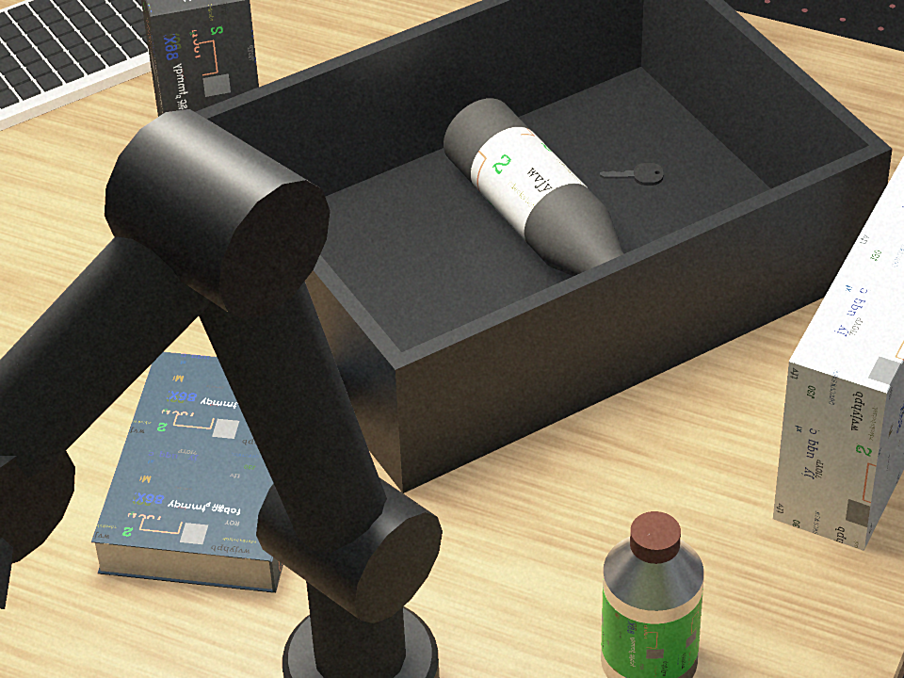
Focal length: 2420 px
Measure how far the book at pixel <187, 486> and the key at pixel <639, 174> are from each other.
1.5 ft

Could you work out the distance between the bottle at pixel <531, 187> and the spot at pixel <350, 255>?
0.5 ft

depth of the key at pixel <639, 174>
6.0 ft

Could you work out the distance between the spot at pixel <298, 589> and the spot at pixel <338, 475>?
0.9 ft

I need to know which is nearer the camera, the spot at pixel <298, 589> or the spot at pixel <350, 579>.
The spot at pixel <350, 579>

